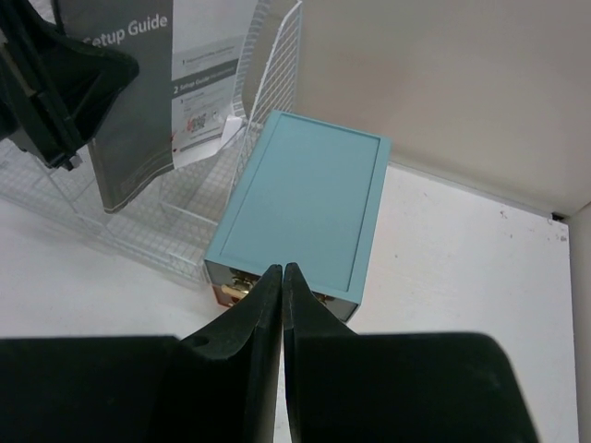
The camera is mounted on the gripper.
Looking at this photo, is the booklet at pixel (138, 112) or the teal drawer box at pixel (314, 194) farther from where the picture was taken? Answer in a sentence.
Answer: Of the two, the booklet at pixel (138, 112) and the teal drawer box at pixel (314, 194), the farther is the teal drawer box.
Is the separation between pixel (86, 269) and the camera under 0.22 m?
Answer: no
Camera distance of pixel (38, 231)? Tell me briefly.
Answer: The z-distance from the camera to pixel (38, 231) is 0.527 m.
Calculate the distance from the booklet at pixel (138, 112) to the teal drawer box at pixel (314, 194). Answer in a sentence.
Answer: Taking depth into account, the booklet at pixel (138, 112) and the teal drawer box at pixel (314, 194) are 0.201 m apart.
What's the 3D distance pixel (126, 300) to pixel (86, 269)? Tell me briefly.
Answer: The distance from pixel (126, 300) to pixel (86, 269) is 0.078 m.
